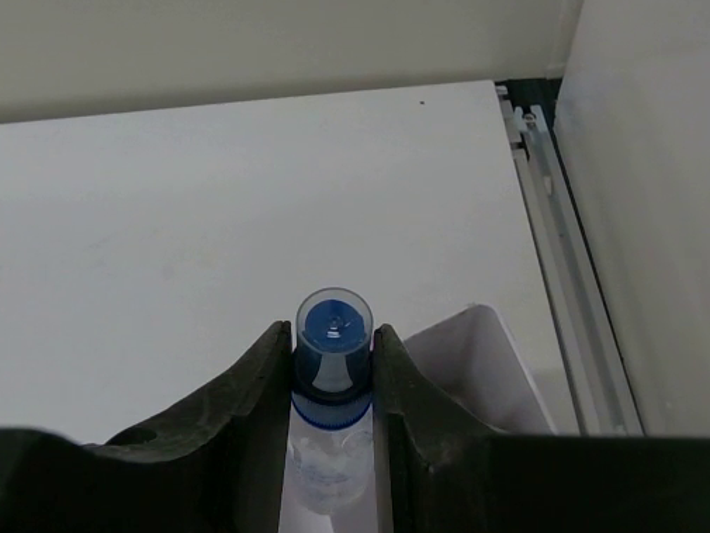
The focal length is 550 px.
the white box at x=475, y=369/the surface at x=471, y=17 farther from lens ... surface at x=471, y=17
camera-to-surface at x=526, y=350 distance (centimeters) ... 37.2
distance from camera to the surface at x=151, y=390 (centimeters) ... 37.6
